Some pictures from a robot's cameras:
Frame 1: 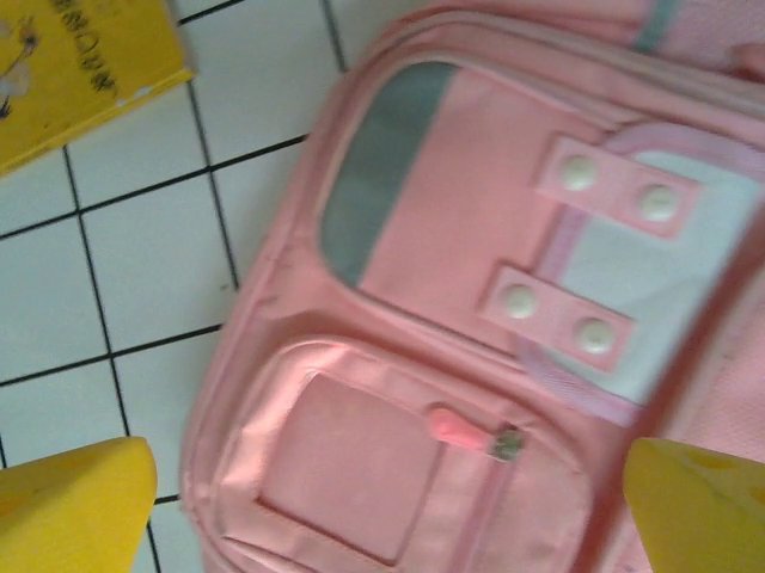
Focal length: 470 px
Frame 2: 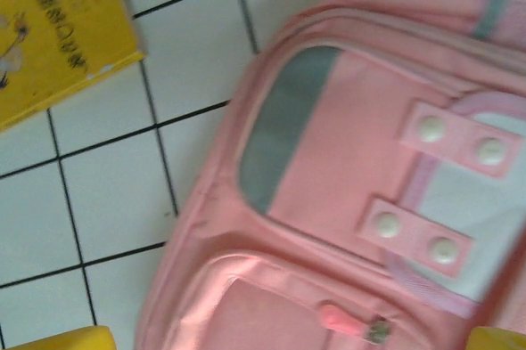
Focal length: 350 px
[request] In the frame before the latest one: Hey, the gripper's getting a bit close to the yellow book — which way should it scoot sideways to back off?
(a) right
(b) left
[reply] a
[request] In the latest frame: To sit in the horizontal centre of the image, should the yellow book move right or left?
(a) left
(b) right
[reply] b
